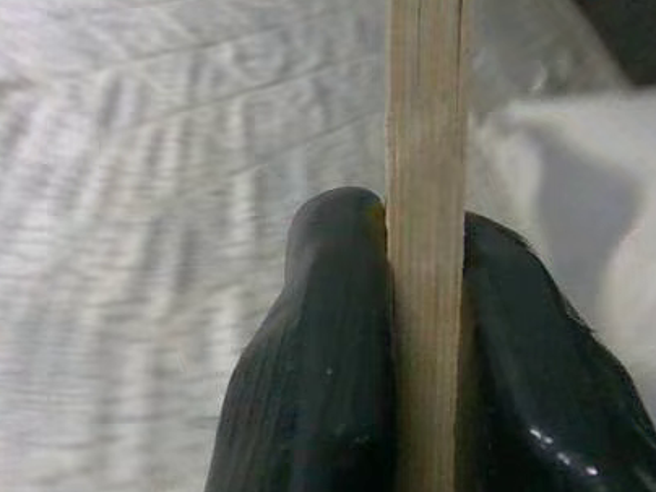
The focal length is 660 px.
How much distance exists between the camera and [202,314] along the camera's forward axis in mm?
523

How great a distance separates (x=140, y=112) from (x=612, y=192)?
45.8cm

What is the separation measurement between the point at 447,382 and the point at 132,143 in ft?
1.967

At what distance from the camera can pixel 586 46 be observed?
3.398ft

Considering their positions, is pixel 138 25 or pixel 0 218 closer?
pixel 0 218

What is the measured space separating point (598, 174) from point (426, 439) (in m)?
0.584

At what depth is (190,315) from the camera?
20.43 inches

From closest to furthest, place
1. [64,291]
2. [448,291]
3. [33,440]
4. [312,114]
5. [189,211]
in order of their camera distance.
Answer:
[448,291] → [33,440] → [64,291] → [189,211] → [312,114]

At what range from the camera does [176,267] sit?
545mm

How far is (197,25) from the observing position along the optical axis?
0.790 metres

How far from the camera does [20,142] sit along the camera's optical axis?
1.943 ft

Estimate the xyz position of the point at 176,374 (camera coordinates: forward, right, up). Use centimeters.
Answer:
(48.5, -10.7, -9.0)

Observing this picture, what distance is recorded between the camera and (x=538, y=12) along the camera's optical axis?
1079 mm

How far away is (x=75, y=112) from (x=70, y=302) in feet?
0.732

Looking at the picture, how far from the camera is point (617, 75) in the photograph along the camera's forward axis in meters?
0.990

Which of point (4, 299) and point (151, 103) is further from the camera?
point (151, 103)

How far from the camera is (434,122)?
0.070m

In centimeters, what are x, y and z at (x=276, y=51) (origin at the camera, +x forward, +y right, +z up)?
(79.7, -6.2, 24.0)

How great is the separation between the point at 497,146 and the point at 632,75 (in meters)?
0.385

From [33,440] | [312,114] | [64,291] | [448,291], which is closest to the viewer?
[448,291]

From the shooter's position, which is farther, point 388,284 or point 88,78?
point 88,78

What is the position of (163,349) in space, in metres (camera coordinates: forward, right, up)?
(0.494, -0.119, -0.074)

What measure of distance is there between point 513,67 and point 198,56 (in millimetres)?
458
